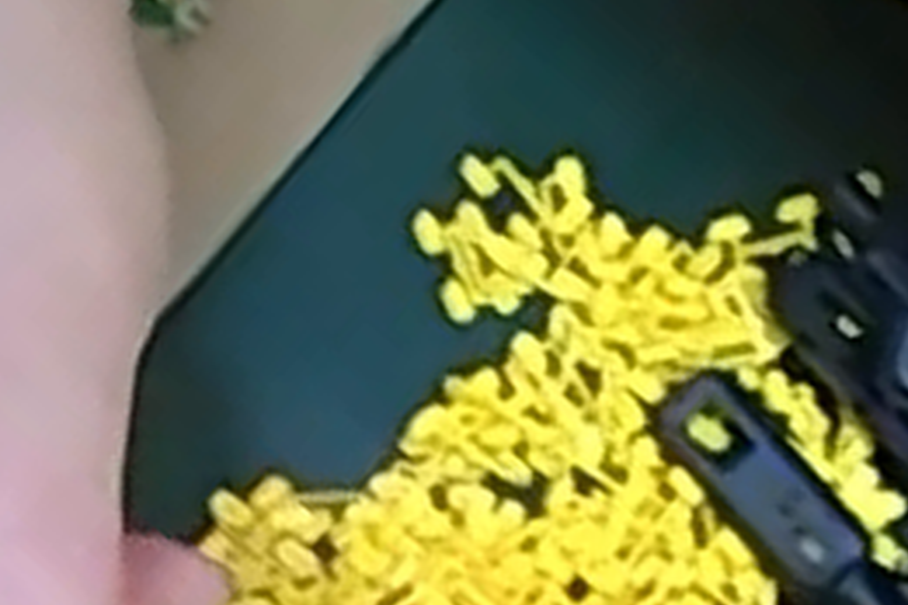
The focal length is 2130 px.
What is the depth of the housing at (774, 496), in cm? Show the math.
Edge pixels: (676, 386), (840, 581)
Physical size ≈ 4.5 cm
Apparent size = √((840 − 676)² + (581 − 386)²) = 255 px
Distance from the camera = focal length × physical size / apparent size = 2130 × 4.5 / 255 = 37.6 cm
